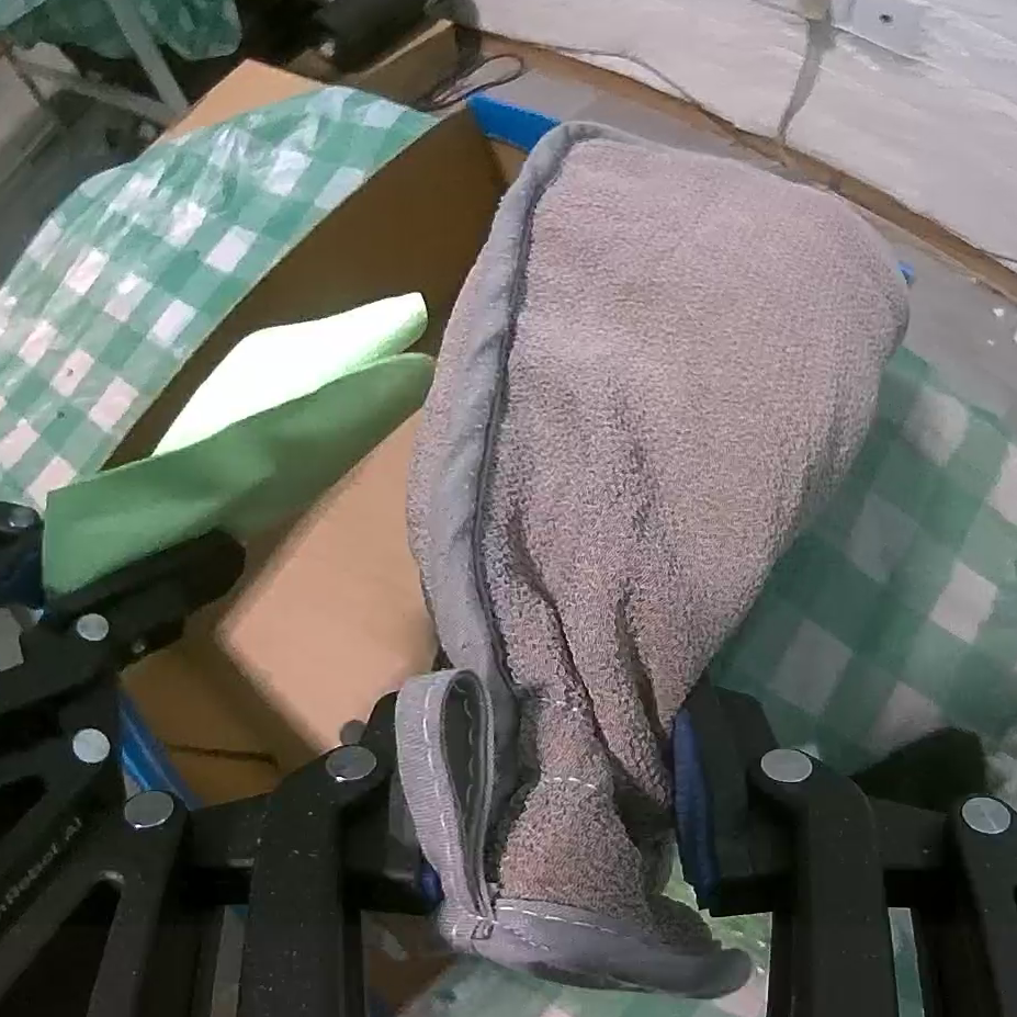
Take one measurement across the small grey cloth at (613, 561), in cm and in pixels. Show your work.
Real size ~ 6.0 cm
Edge pixels: (408, 511), (755, 596)
Size in pixels = sqrt((755 - 408)**2 + (596 - 511)**2) = 357 px
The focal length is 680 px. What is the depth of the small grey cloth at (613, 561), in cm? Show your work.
Depth = focal length * real size / size in pixels = 680 * 6.0 / 357 = 11.4 cm
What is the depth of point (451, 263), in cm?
35.7
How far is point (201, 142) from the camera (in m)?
0.431
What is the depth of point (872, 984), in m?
0.042
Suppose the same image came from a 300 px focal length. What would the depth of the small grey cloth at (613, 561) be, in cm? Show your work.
Depth = focal length * real size / size in pixels = 300 * 6.0 / 357 = 5.0 cm
